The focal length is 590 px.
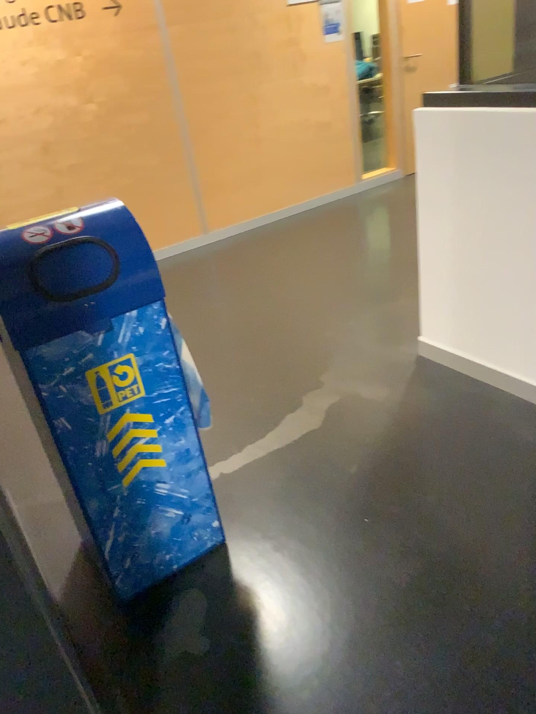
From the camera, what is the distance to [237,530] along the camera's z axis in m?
1.92

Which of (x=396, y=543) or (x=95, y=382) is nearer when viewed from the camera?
(x=95, y=382)

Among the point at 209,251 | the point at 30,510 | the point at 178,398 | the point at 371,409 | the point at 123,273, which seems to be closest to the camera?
the point at 123,273

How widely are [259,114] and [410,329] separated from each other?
271 centimetres

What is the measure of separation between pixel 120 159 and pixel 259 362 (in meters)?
2.24

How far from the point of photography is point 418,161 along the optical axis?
230 centimetres

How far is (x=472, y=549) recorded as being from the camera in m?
1.71

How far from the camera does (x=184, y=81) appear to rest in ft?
14.3

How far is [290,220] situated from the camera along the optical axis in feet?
16.4

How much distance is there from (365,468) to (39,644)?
1319mm

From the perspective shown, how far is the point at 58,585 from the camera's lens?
1821mm

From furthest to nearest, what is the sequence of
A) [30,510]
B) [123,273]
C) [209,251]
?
1. [209,251]
2. [30,510]
3. [123,273]

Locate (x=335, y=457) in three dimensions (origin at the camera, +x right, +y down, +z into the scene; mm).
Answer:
(250, 396, 2172)

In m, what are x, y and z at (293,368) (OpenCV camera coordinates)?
(0.12, 0.09, 2.80)

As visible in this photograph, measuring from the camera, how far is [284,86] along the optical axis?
494 cm

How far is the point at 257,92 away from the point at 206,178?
2.66 ft

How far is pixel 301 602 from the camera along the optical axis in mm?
1640

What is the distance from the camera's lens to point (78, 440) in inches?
59.0

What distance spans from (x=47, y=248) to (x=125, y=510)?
0.76 m

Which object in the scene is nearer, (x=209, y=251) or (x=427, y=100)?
(x=427, y=100)

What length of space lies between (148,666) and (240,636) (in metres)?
0.25

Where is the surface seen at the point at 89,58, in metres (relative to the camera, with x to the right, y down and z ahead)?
(-1.18, -1.94, 3.96)

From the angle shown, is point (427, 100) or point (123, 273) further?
point (427, 100)
